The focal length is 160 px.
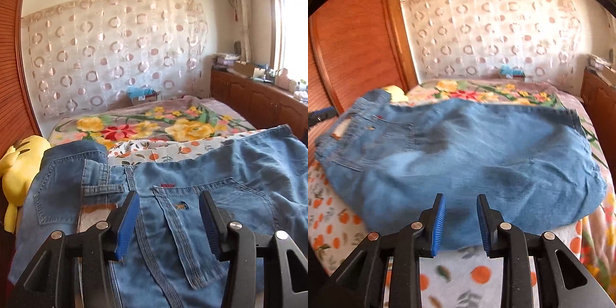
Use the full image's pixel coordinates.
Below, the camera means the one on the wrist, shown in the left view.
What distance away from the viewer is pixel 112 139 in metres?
0.916

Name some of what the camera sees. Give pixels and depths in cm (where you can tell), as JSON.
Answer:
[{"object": "floral blanket", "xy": [147, 127], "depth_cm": 100.6}, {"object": "back pocket", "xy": [186, 208], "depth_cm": 19.8}, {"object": "yellow plush toy", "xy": [23, 168]}, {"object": "cluttered wooden cabinet", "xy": [264, 98], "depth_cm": 123.9}]

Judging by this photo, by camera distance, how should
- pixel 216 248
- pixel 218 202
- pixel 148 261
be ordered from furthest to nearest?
pixel 218 202 > pixel 148 261 > pixel 216 248

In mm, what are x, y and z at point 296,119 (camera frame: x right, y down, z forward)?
(1196, -307, 941)

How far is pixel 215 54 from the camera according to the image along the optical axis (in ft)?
5.749

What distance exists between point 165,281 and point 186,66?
6.962 feet

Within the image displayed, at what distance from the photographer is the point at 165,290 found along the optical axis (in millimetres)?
117

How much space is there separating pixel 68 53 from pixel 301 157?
2064 millimetres

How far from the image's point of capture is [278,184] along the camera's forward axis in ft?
0.683

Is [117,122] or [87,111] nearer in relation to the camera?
[117,122]

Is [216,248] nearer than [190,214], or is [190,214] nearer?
[216,248]

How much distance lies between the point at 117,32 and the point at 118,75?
52.8 centimetres

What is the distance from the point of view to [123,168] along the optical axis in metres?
0.231

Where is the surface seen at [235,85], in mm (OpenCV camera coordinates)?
(938, -823, 1583)

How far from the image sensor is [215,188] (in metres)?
0.234

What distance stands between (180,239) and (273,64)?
82.91 inches

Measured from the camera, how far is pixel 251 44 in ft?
4.682

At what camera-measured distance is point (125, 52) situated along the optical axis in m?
1.560
